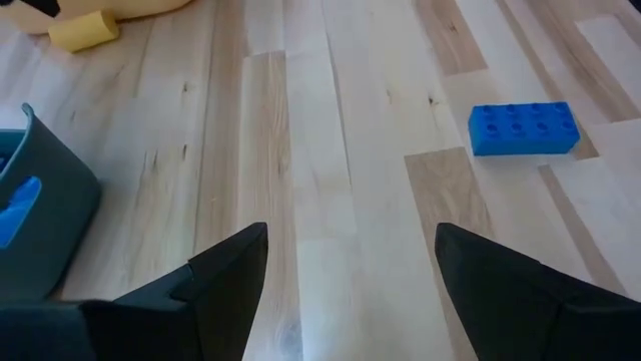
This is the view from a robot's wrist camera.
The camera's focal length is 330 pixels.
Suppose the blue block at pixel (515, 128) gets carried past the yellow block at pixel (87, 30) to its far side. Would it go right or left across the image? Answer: Left
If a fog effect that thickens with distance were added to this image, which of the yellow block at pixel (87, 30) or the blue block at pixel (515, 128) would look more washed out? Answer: The yellow block
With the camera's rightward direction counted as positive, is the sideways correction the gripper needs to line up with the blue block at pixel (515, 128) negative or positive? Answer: Positive
